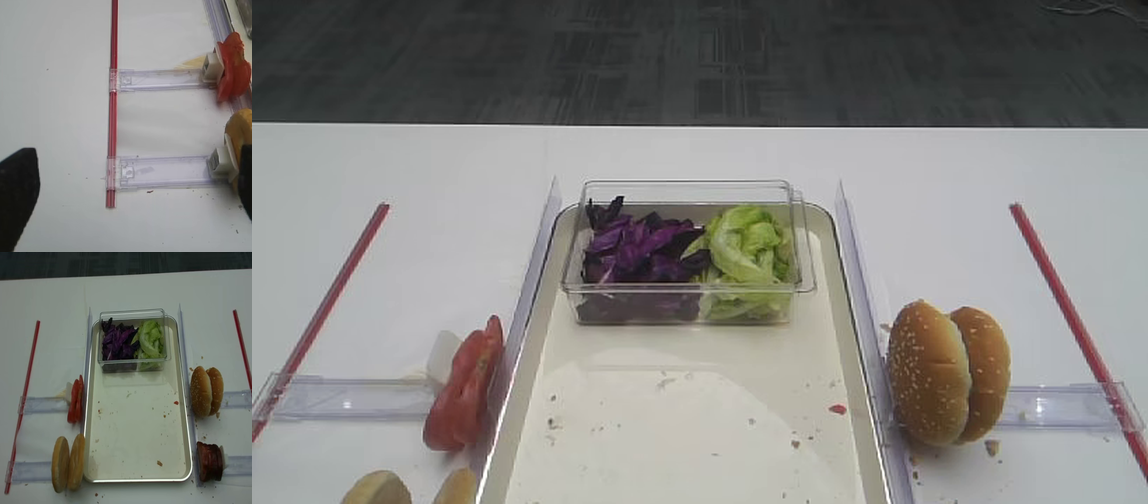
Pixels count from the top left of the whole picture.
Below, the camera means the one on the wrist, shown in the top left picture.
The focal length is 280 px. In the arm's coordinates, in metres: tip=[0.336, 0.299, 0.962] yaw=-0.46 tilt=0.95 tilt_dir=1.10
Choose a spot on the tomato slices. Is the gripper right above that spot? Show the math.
Tomato slices: at (232, 71)
Going straight down, the gripper lands at: (133, 236)
Gap right in the picture ≈ 0.125 m
Gap up in the picture ≈ 0.181 m
Picture right, in the arm's axes = (cos(yaw), sin(yaw)) = (cos(-0.46), sin(-0.46)) = (0.896, -0.444)
Picture up, in the arm's axes = (-sin(yaw), cos(yaw)) = (0.444, 0.896)
Move = gap right × picture right + gap up × picture up = 0.125 × (0.896, -0.444) + 0.181 × (0.444, 0.896) = (0.192, 0.107) m
New position = tip + move = (0.336, 0.299) + (0.192, 0.107) = (0.528, 0.406) m
Length of the move = √(0.192² + 0.107²) = 0.220 m
Lined up (within 0.02 m)? 0.220 ≥ 0.02, so no
